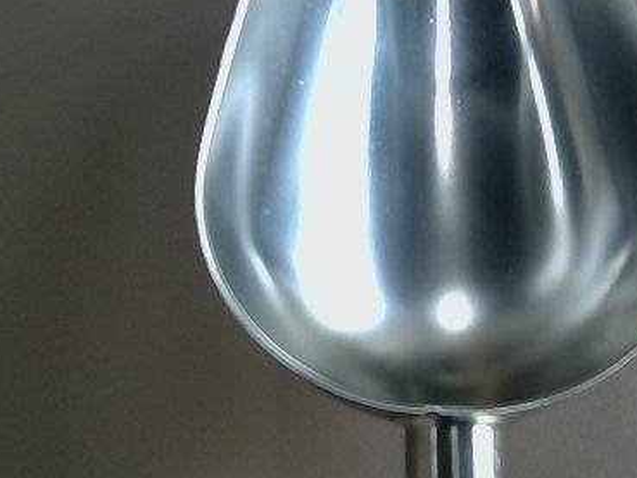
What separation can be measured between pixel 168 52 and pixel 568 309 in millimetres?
150

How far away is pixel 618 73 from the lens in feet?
0.518

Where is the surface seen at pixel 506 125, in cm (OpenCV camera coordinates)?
(3.6, -2.2, 15.3)

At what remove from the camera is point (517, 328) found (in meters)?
0.140

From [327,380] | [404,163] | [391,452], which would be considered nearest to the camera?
[327,380]

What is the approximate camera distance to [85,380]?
233 millimetres

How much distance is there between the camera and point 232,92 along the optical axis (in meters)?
0.147

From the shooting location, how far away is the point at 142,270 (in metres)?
0.235

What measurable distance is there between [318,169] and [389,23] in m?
0.033

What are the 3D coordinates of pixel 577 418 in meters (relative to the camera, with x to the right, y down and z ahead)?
(0.074, 0.051, 0.220)

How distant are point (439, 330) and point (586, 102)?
5.5cm

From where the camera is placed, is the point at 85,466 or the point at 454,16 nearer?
the point at 454,16

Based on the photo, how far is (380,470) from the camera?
0.223 metres

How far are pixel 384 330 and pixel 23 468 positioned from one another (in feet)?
0.463

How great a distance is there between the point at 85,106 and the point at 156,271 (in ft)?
0.173

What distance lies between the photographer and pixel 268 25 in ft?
0.496

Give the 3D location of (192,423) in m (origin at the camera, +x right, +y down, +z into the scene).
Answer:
(-0.036, 0.053, 0.229)

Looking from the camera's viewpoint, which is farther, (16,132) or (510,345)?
(16,132)

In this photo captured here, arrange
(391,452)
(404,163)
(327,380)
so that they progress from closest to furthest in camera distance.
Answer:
1. (327,380)
2. (404,163)
3. (391,452)

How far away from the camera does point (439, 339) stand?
13.9 cm

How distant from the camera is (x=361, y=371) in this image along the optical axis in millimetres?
134

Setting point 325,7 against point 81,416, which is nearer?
point 325,7

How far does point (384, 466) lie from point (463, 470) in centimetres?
12.5
